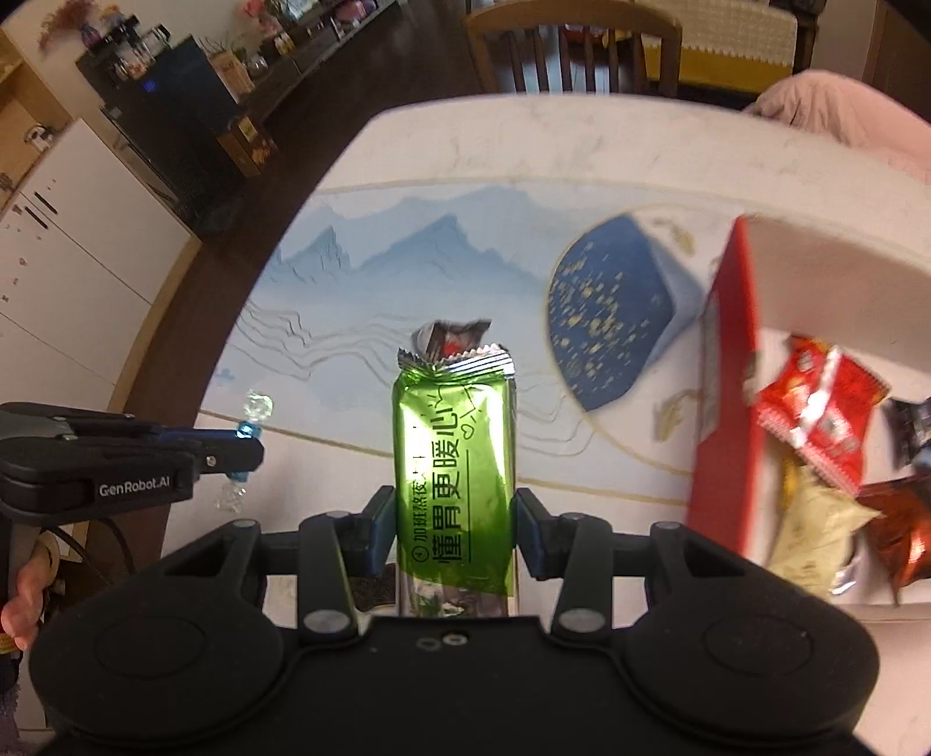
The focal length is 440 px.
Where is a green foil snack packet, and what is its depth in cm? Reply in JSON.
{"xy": [454, 405], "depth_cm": 14.6}
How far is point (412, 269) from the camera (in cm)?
38.0
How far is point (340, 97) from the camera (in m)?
2.100
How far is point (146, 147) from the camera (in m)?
1.406
